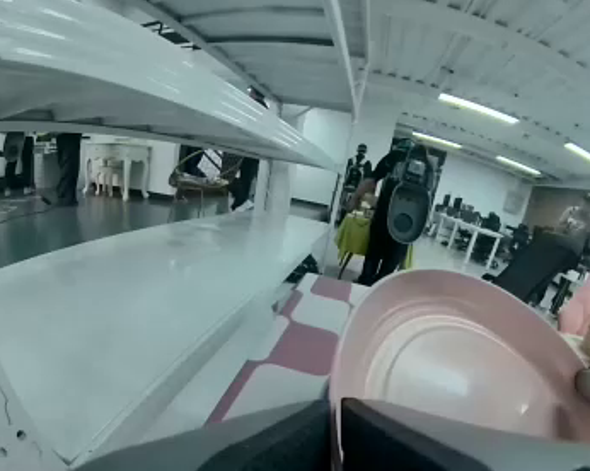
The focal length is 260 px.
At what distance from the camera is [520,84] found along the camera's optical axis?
240.9 cm

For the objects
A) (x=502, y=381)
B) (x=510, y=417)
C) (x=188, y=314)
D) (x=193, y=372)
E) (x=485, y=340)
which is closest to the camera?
(x=510, y=417)

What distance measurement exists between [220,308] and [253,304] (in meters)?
0.100

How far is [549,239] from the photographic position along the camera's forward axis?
2.081ft

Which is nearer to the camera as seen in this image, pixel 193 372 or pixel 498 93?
pixel 193 372

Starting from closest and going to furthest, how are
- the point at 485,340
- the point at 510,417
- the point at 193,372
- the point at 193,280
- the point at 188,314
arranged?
the point at 510,417 → the point at 485,340 → the point at 193,372 → the point at 188,314 → the point at 193,280

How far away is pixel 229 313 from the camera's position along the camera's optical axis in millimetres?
490

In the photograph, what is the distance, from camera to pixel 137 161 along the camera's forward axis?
3232mm

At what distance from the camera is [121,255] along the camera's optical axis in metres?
0.670

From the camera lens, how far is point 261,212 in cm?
186.3

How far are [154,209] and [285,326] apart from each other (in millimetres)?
3319

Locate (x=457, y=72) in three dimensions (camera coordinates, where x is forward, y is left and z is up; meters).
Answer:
(2.899, -2.133, 2.355)

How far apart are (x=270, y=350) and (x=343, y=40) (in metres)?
0.988

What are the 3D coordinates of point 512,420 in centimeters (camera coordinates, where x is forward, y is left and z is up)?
(11.5, -15.5, -13.0)

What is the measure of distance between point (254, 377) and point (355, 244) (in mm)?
1990

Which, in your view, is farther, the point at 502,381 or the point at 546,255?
the point at 546,255

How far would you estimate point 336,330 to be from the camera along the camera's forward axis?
297 mm

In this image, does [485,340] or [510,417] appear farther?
[485,340]

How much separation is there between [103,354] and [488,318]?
18.65 inches

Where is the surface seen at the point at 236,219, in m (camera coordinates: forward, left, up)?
(1.438, 0.325, 0.092)

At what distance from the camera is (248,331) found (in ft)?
1.725

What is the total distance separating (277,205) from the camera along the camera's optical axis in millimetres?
2081

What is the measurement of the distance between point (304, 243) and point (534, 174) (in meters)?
6.376
